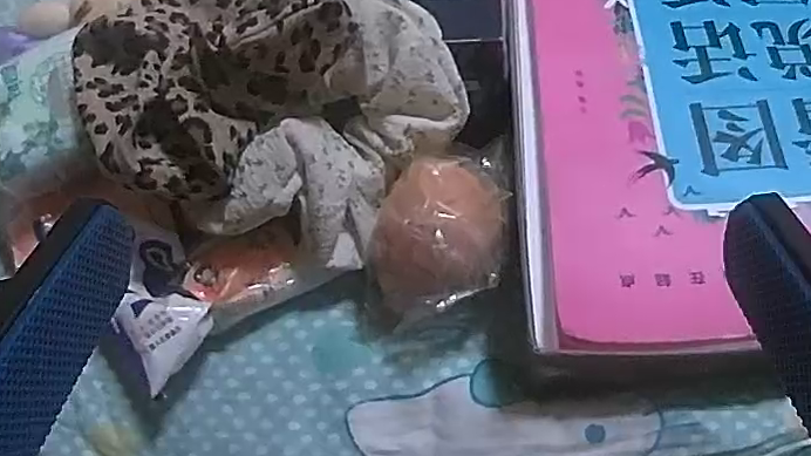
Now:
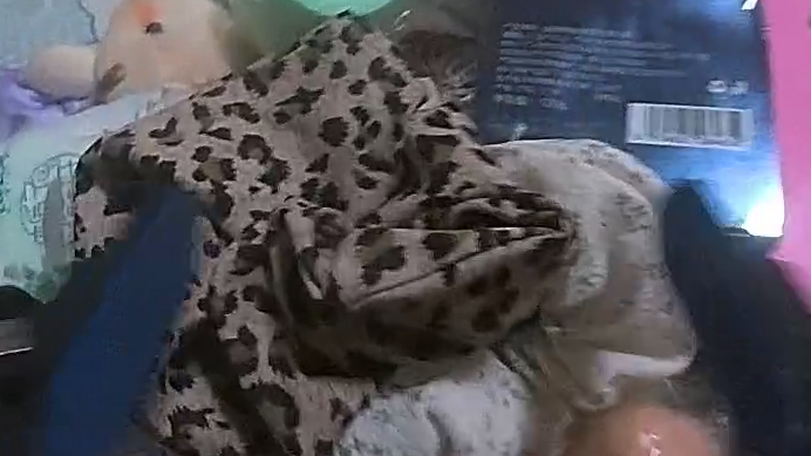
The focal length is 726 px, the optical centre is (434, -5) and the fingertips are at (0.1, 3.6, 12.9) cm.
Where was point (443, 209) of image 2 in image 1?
[277, 4]
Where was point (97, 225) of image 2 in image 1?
[88, 72]
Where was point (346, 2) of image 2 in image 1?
out of view
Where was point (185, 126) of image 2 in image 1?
[138, 9]
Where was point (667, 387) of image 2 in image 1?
[446, 143]
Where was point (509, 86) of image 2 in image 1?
out of view
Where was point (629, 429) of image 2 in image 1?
[421, 164]
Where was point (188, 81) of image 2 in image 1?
out of view
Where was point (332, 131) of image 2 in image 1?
[222, 1]
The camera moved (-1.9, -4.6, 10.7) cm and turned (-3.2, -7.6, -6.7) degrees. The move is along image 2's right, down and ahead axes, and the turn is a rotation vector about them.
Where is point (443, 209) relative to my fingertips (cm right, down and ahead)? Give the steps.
Same point in image 1: (277, 4)
Lens distortion: small
With the camera's turn undone = (277, 4) rotated by (3.2, 7.6, 6.7) degrees = (378, -49)
Disparity in y = -49 - 209 = -258 px
Pixels from centre = -49 - (-5) = -44 px
Depth = (focal length * move down - pixels from centre * move ahead) / disparity = (726 * (-4.6) - (-44) * 10.7) / (-258) = (-3339.6 - (-470.8)) / (-258) = -2868.8 / (-258) = 11.1 cm
Right of the camera = (x - centre x) * depth / focal length = (443 - 434) * 11.1 / 726 = 0.1 cm
Down from the camera = (y - centre y) * depth / focal length = (209 - (-5)) * 11.1 / 726 = 3.3 cm
Offset = (right, down, depth) - fingertips = (0.1, 3.3, 11.1) - (0.1, 3.6, 12.9) = (0.0, -0.3, -1.8) cm
Is that point where the fingertips would close? yes
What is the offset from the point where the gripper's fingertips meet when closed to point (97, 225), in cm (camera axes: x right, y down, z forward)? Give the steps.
Same point in image 1: (88, 72)
Lens distortion: too large to triangulate
Estimated depth ≈ 13.1 cm
Right of the camera ≈ -6.8 cm
Down from the camera ≈ 4.7 cm
Offset = (right, down, depth) - fingertips = (-6.8, 4.7, 13.1) - (0.1, 3.6, 12.9) = (-6.9, 1.1, 0.2) cm
Is that point where the fingertips would close? no
